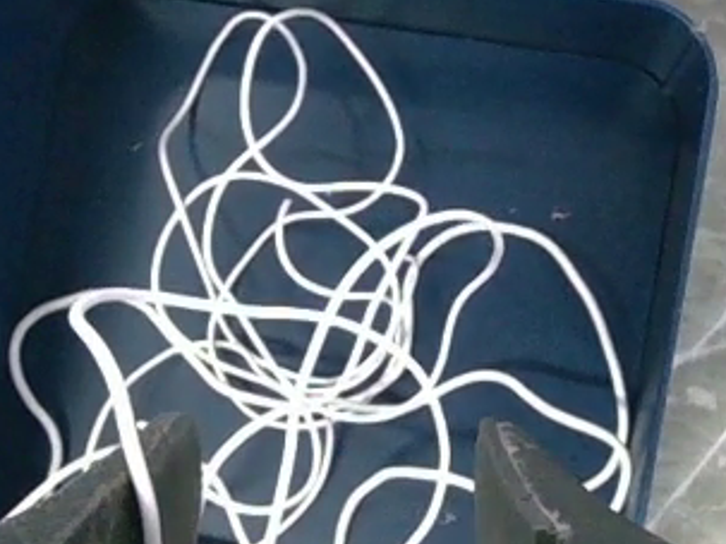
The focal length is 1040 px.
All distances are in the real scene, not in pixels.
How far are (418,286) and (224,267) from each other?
5.8cm

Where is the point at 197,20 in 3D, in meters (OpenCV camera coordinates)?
(-0.049, -0.075, 0.315)

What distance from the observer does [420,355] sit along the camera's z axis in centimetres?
29.9

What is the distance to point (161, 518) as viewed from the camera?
123mm

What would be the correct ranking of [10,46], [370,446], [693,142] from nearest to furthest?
[693,142], [10,46], [370,446]

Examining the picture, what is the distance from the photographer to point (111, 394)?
0.977 feet

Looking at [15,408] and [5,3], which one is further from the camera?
[15,408]

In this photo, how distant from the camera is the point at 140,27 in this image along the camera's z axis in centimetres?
31.6

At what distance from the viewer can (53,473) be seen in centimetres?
30.4

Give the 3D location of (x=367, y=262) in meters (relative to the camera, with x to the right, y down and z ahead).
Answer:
(0.002, -0.003, 0.303)

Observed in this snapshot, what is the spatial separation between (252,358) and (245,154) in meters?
0.060

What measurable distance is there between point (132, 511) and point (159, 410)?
0.654 feet

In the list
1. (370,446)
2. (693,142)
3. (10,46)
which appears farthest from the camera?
(370,446)

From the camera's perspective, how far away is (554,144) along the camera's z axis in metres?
0.300

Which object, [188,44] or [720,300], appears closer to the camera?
[720,300]

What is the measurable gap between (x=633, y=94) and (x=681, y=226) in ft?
0.194

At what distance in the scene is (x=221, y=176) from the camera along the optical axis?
1.019 ft

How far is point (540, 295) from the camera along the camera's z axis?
296 mm

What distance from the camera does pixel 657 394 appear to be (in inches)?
9.59

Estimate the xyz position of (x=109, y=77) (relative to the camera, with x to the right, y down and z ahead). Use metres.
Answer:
(-0.076, -0.058, 0.317)

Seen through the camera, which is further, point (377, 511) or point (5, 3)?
point (377, 511)

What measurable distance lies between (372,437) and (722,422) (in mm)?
99

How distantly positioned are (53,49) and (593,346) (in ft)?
0.579
